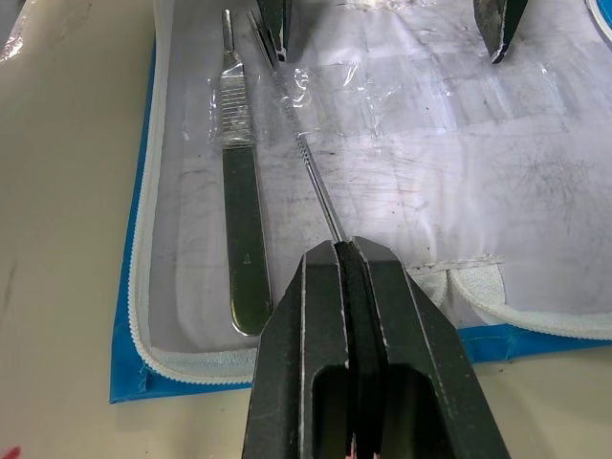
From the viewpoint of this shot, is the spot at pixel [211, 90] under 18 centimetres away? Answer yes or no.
yes

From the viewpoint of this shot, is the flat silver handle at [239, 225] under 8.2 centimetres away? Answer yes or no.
no

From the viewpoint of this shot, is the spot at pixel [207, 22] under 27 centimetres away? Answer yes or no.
yes

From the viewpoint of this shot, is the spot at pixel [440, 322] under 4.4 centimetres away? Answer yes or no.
no

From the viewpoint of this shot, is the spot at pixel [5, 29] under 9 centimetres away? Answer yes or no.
no

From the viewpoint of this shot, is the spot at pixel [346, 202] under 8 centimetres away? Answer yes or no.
no

